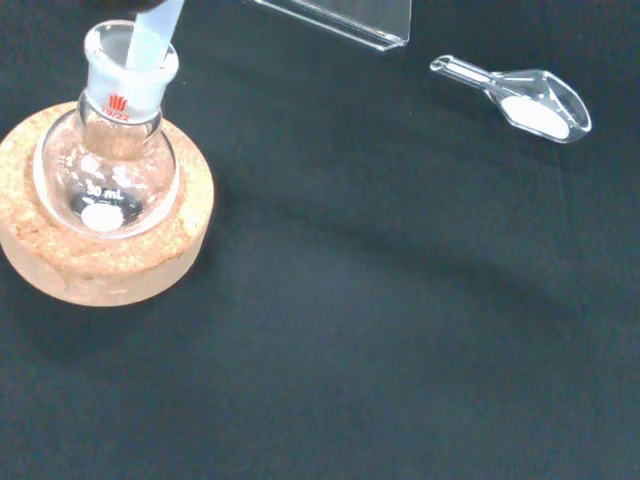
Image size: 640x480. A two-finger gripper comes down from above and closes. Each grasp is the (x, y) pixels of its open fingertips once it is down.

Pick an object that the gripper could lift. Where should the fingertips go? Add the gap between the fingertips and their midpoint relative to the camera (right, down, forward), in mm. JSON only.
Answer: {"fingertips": [[507, 70], [513, 130]], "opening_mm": 53, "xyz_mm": [116, -88, 381]}

